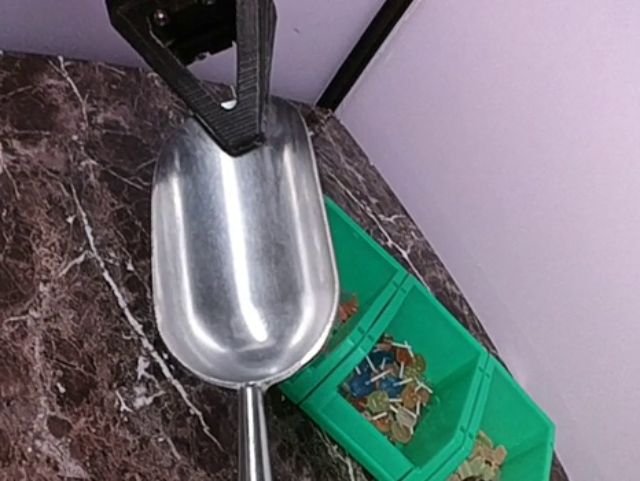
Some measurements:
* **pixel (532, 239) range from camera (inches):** 25.3
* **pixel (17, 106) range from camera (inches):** 16.9
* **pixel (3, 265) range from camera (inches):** 12.1
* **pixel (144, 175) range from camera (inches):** 18.6
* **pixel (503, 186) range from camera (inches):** 26.7
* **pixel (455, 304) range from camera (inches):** 25.8
